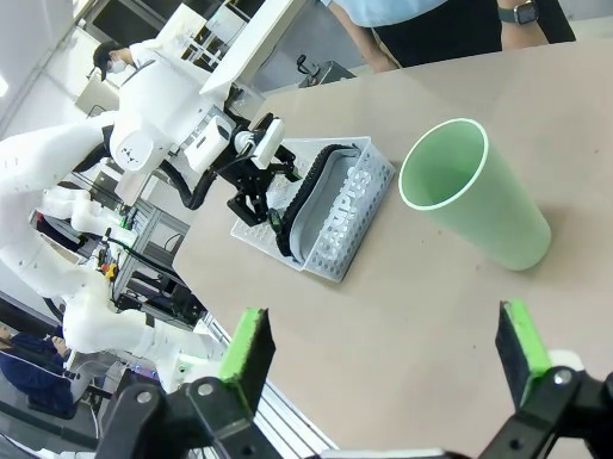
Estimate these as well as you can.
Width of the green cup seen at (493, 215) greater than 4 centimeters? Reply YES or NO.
YES.
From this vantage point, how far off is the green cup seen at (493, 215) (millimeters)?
333 millimeters.
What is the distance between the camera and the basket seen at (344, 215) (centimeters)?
58.4 centimeters.
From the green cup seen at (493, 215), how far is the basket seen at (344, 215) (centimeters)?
28.4 centimeters.
